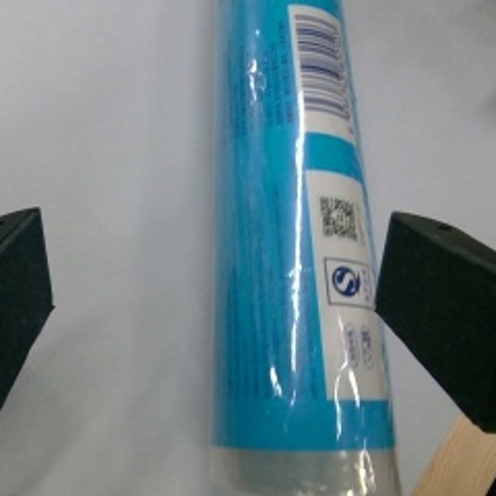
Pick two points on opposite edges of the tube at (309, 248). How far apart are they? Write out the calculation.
True span ~ 5.2 cm
Edges: (218, 248), (370, 248)
Span in the image = 370 - 218 = 152 px
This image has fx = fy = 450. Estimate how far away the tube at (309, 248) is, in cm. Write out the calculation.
Distance from the camera = focal length * true span / span in the image = 450 * 5.2 / 152 = 15.4 cm
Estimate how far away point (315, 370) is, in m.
0.134
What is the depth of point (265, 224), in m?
0.153
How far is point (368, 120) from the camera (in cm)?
23.0
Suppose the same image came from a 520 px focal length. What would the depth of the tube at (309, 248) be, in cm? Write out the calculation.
Distance from the camera = focal length * true span / span in the image = 520 * 5.2 / 152 = 17.8 cm
